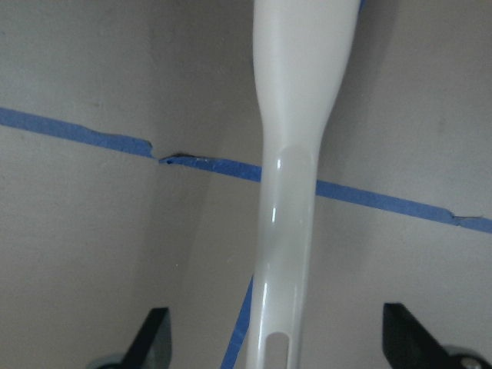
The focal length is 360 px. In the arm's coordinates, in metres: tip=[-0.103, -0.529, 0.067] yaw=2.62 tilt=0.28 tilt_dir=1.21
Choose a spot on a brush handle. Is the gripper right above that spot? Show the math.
Brush handle: at (301, 36)
Spot straight below the gripper: (274, 314)
Offset right in the image ≈ 0.011 m
Offset up in the image ≈ 0.115 m
Image right, in the arm's axes = (cos(yaw), sin(yaw)) = (cos(2.62), sin(2.62)) = (-0.867, 0.498)
Image up, in the arm's axes = (-sin(yaw), cos(yaw)) = (-0.498, -0.867)
Move = offset right * image right + offset up * image up = 0.011 * (-0.867, 0.498) + 0.115 * (-0.498, -0.867) = (-0.067, -0.094) m
Target = tip + move = (-0.103, -0.529) + (-0.067, -0.094) = (-0.170, -0.623) m
Length of the move = sqrt((-0.067)^2 + (-0.094)^2) = 0.115 m
Lined up (within 0.02 m)? 0.115 >= 0.02, so no
